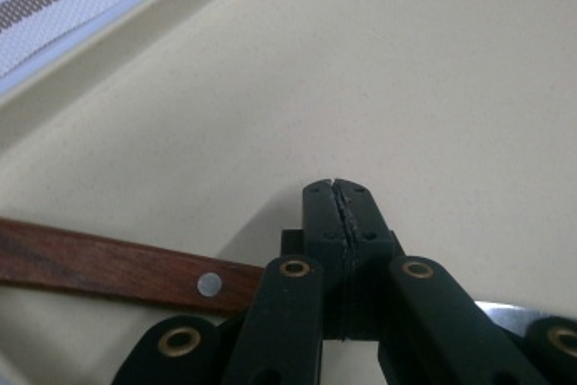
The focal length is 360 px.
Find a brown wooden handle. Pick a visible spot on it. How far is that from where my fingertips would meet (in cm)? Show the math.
Where the fingertips would meet: pixel (331, 211), depth ≈ 11.4 cm
Brown wooden handle: pixel (89, 265), depth ≈ 9.2 cm
Forward = object depth − fingertip depth = 9.2 − 11.4 = -2.2 cm
Right of the fingertips ≈ -6.4 cm
Down from the fingertips ≈ 1.2 cm
Total distance = √(forward² + right² + down²) = √((-2.2)² + (-6.4)² + 1.2²) = 6.9 cm
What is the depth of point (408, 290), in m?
0.065
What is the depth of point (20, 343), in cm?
8.6
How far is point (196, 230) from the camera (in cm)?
10.8
